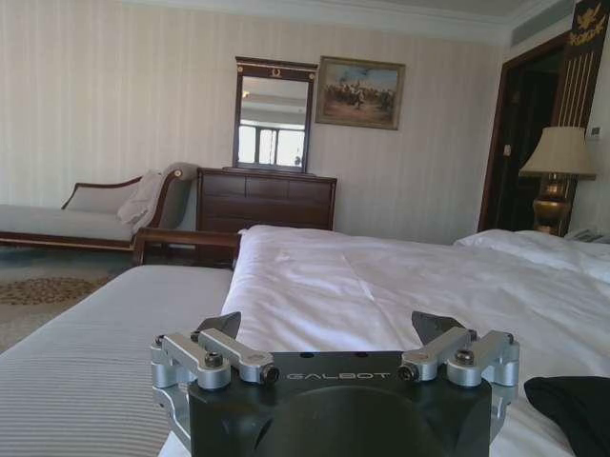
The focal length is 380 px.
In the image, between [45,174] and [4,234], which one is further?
[45,174]

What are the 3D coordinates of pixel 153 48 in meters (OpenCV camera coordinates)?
(-1.374, -1.664, 3.330)

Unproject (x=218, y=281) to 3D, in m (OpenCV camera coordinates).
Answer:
(-0.337, 0.181, 1.428)

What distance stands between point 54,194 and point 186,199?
128.3cm

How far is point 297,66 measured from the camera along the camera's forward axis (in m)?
3.368

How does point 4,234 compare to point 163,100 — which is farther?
point 163,100

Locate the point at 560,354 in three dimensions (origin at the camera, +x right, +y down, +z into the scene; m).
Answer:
(0.425, 0.203, 0.625)

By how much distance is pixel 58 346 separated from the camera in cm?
84.0

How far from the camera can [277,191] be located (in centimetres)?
312.9

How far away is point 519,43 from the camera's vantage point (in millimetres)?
3338

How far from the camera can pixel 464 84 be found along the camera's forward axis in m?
3.591

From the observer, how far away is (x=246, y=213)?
3130 millimetres

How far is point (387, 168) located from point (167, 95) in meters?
2.163

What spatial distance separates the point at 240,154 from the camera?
3.483 m

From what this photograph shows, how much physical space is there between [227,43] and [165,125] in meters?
0.931

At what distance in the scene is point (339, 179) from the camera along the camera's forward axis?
363.3 cm

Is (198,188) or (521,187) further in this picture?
(521,187)

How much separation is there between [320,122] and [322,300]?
9.816ft

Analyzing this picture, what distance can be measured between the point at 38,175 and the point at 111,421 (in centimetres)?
363.1

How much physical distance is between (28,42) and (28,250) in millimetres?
1821

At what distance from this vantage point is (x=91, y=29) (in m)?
3.269
